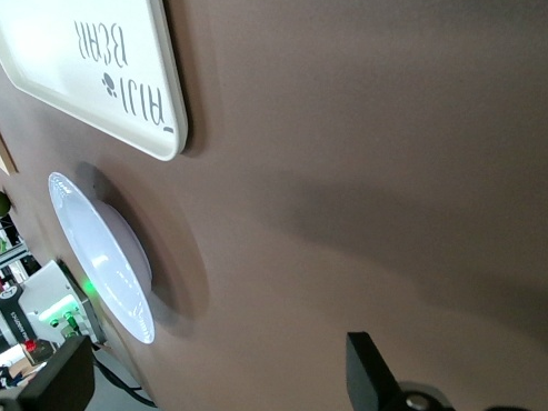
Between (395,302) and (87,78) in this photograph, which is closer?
(395,302)

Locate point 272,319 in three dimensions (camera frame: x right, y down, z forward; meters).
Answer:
(-0.001, 0.080, 0.307)

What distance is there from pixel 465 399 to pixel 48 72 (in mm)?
432

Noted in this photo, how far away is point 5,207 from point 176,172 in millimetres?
1158

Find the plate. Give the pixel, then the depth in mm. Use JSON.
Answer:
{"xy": [102, 258], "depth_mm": 542}

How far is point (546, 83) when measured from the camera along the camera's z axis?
0.391ft

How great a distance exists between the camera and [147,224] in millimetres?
413

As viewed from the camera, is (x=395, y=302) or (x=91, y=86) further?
(x=91, y=86)

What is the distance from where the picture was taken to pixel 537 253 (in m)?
0.145

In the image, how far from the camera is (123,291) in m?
0.528

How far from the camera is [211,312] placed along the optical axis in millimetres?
392

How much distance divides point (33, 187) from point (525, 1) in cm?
85.4

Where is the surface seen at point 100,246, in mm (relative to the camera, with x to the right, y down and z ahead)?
(-219, 51, 533)

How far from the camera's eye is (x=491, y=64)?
12.6cm

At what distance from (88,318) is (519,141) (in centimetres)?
97.5

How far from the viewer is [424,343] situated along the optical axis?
20.6 centimetres

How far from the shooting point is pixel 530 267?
0.149 meters

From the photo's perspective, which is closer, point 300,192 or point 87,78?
point 300,192
